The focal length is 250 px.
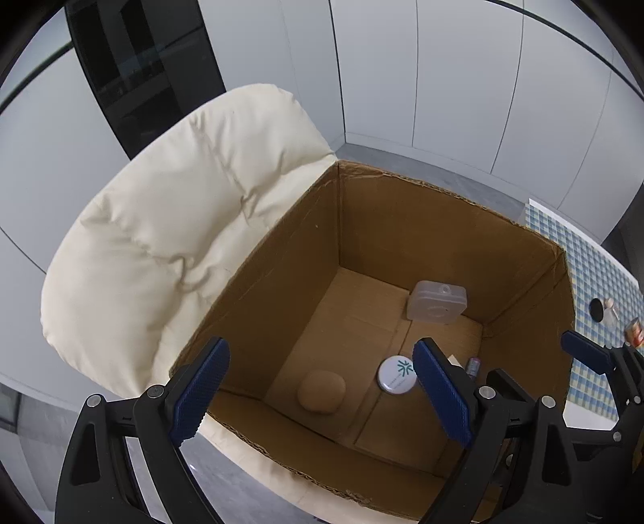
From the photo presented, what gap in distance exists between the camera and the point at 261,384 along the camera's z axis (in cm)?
30.7

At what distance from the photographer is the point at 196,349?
165mm

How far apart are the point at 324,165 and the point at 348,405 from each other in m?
0.373

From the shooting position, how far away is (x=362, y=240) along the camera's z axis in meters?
0.350

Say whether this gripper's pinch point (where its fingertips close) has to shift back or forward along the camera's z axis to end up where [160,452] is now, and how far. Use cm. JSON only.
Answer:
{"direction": "back", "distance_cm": 8.8}

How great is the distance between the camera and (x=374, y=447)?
0.273 m

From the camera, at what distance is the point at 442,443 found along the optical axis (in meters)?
0.262

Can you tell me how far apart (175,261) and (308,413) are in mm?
273

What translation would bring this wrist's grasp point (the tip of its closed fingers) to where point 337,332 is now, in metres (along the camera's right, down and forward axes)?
(0.026, 0.055, 0.242)

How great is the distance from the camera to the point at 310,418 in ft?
0.999

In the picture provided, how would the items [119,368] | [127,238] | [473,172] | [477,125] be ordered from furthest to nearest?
[473,172], [477,125], [127,238], [119,368]

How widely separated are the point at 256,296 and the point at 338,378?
0.176 meters

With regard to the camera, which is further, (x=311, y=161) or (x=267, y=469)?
(x=311, y=161)

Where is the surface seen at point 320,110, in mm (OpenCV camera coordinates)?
(-2, -814, 1047)

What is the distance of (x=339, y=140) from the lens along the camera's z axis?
132.8cm

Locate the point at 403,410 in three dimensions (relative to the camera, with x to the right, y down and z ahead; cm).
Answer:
(11.6, 19.1, 29.7)

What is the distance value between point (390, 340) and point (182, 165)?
38.1 cm

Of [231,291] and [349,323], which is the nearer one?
[231,291]

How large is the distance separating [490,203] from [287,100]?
1.148 meters

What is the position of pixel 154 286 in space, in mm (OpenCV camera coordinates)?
(-194, 15, 244)

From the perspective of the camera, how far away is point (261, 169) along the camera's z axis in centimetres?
34.1

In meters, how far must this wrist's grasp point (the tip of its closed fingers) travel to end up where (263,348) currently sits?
0.168

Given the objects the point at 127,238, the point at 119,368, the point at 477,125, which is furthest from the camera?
the point at 477,125

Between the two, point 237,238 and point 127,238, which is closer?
point 127,238

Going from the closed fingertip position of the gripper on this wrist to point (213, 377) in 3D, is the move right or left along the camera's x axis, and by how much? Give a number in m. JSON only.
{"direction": "left", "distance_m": 0.045}

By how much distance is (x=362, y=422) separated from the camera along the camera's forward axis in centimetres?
29.5

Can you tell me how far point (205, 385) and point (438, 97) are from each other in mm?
1315
